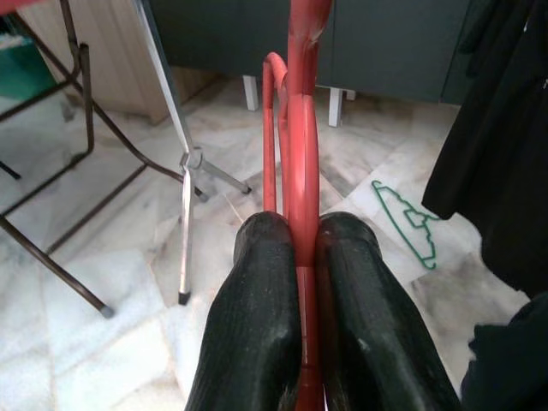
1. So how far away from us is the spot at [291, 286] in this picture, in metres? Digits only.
0.064
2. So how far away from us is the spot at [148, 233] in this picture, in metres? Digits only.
1.053
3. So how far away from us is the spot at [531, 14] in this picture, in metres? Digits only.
0.500
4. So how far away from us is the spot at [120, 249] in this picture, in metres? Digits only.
1.013
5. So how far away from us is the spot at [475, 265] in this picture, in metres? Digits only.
0.901
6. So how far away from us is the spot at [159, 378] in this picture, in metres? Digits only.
0.761
